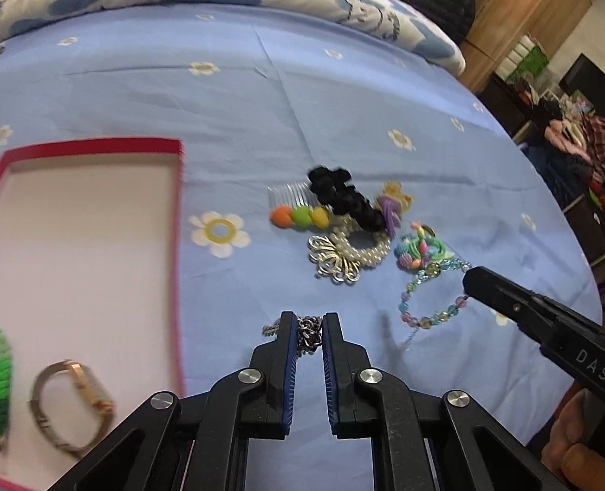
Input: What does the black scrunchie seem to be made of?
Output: It seems to be made of gathered fabric.
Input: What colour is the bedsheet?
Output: The bedsheet is light blue with white and yellow flowers.
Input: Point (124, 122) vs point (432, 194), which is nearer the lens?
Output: point (124, 122)
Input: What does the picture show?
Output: A gripper reaches over a bed with a floral sheet, where hair accessories and jewellery lie beside a shallow tray holding a watch.
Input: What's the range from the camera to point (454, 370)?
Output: ~218mm
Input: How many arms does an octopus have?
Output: An octopus has eight arms.
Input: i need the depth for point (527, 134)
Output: ~1382mm
